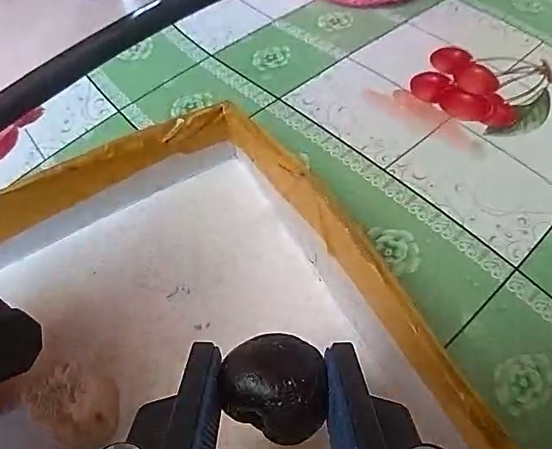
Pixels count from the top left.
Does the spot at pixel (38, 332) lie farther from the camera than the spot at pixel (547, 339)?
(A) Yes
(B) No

B

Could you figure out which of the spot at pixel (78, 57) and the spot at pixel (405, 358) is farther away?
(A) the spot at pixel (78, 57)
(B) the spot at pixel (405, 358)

A

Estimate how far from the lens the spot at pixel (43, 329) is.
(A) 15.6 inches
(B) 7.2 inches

B

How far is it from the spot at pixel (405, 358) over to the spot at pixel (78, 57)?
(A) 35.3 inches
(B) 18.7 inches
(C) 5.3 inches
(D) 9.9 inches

D

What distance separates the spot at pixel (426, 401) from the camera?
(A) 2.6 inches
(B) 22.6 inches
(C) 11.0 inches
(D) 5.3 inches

D

